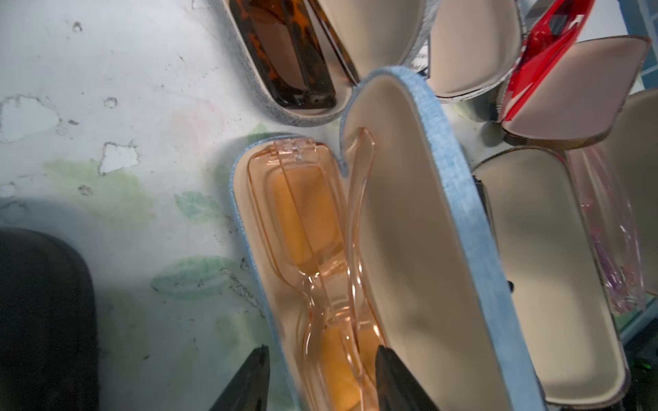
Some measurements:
Q1. Tell me the sideways distance I'd have to cover to line up with the lid seen at <565, 117>. I need it in metres.
A1. 0.178 m right or so.

Q2. How far ahead of your fingertips is the lid seen at <565, 117>, counting only the way the gripper faces, in metres?
A2. 0.119 m.

Q3. In the image, to point at the lid seen at <565, 117>, up or down for the end effector?
A3. Looks like up.

